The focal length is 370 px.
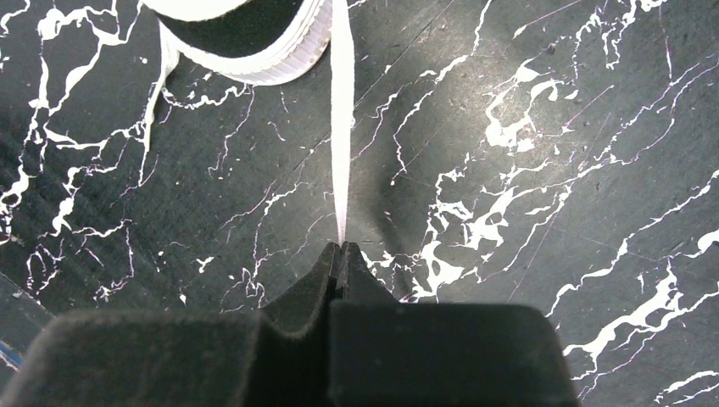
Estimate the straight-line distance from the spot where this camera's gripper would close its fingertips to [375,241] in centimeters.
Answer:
6.7

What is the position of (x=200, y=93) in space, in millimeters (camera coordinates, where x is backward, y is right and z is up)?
(-203, -89, 63)

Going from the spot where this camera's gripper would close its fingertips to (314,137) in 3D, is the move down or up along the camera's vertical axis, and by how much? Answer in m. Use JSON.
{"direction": "up", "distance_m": 0.056}

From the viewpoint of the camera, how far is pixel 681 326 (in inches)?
7.91

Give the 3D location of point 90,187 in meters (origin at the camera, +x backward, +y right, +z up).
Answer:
(-0.235, -0.174, 0.013)

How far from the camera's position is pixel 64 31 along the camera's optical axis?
0.673 ft

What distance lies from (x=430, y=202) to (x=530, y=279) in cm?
7.2

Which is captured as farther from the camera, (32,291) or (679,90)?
(32,291)

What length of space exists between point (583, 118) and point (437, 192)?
3.09 inches

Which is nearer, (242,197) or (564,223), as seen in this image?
(564,223)

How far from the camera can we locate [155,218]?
9.21 inches

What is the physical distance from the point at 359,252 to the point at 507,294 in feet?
0.405

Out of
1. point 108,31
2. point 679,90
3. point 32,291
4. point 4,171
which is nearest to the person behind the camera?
point 679,90

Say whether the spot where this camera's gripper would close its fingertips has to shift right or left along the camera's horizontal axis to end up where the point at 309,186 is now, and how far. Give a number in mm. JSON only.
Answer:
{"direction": "left", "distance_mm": 21}

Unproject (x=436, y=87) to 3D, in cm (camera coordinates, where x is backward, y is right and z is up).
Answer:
(-18.3, 3.8, 6.0)

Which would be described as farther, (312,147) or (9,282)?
(9,282)

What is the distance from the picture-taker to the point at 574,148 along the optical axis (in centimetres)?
18.1

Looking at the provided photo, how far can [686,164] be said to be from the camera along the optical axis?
176 millimetres

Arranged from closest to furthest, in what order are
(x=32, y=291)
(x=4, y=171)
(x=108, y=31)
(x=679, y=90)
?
(x=679, y=90) → (x=108, y=31) → (x=4, y=171) → (x=32, y=291)

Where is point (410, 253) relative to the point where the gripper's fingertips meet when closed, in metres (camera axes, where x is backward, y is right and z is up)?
(-0.064, 0.037, -0.009)

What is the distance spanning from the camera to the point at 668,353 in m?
0.207

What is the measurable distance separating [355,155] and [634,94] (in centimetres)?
13.7

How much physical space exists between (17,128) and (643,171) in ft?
1.187

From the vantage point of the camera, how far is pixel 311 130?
0.200 meters

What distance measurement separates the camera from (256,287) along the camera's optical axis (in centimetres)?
23.8

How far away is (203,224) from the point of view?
0.230 metres

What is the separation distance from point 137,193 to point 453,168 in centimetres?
19.3
